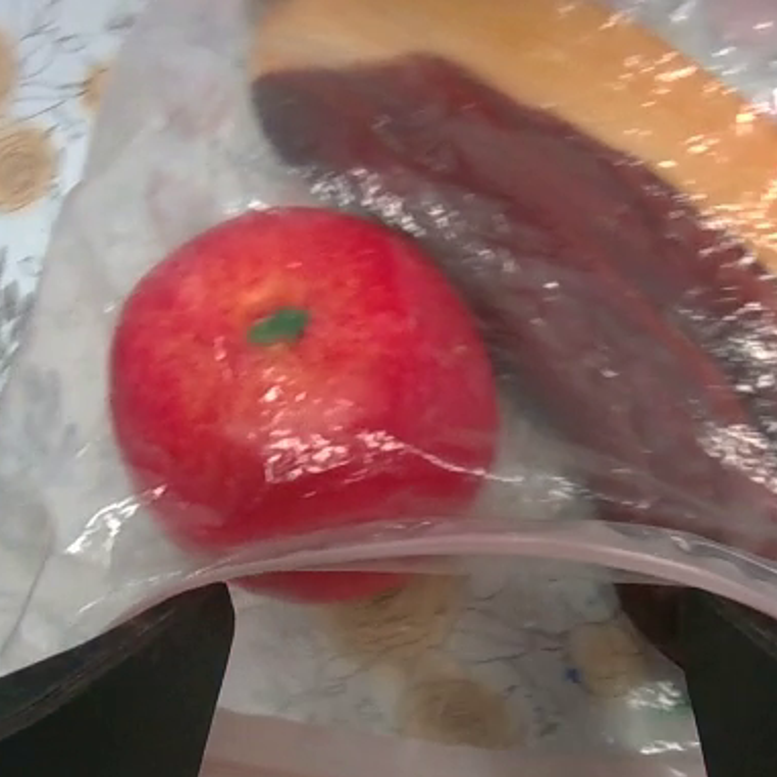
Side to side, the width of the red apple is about 7 cm.
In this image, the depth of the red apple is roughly 14 cm.
